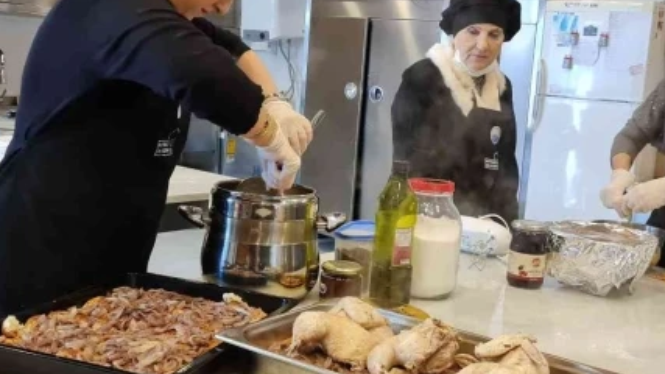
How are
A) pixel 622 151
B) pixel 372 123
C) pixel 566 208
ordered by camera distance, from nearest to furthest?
pixel 622 151, pixel 566 208, pixel 372 123

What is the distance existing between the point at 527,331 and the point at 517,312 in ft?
0.39

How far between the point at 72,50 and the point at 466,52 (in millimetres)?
1798

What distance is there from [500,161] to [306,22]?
3008 millimetres

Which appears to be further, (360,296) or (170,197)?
(170,197)

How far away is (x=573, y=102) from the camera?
4340 millimetres

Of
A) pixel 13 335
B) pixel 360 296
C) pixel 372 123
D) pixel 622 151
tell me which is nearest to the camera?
pixel 13 335

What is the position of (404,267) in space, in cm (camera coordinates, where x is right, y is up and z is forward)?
(14, -15, 160)

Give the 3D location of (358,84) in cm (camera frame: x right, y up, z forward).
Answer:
(17, 65, 533)

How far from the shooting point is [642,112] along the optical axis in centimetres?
275

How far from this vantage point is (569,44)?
4334 mm

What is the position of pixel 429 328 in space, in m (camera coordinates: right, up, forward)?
(0.14, -0.20, 1.18)

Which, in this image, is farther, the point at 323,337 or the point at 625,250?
the point at 625,250

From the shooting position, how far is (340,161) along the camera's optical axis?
17.8 ft

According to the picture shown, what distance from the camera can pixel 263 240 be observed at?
1515mm

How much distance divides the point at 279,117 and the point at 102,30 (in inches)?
15.0

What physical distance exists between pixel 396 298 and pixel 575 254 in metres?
0.45

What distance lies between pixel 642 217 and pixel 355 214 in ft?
6.43

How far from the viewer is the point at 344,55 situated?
5.38 meters

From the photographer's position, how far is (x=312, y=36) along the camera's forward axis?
552cm

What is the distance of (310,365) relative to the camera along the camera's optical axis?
111 cm

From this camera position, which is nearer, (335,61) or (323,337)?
(323,337)

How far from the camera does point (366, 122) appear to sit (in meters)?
5.32
